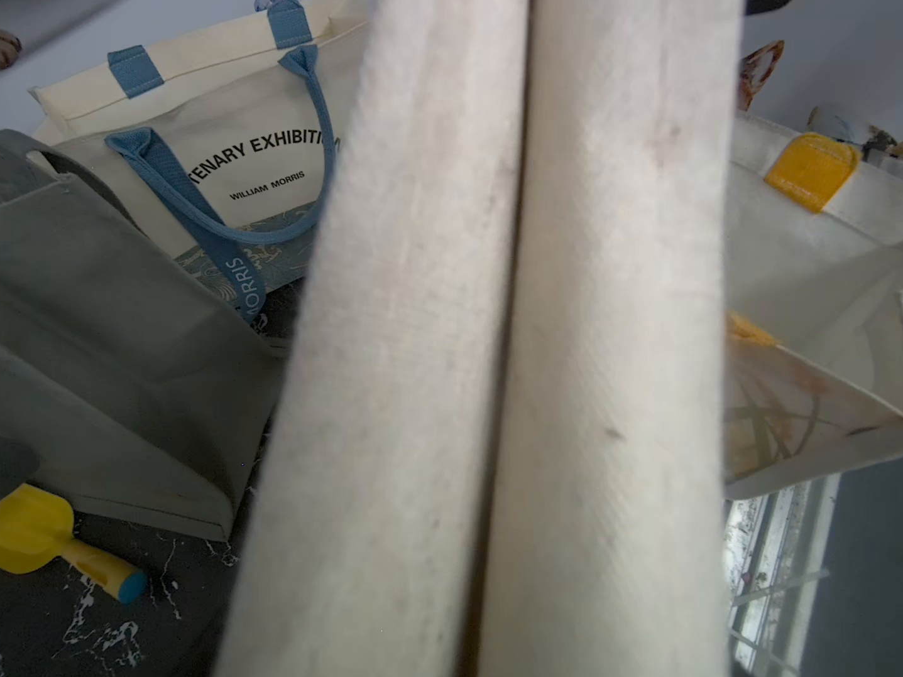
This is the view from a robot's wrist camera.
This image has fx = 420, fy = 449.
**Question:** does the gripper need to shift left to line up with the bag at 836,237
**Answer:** No.

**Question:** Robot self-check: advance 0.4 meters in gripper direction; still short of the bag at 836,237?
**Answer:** No.

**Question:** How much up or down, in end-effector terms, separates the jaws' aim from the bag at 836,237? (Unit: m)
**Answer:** up: 0.015

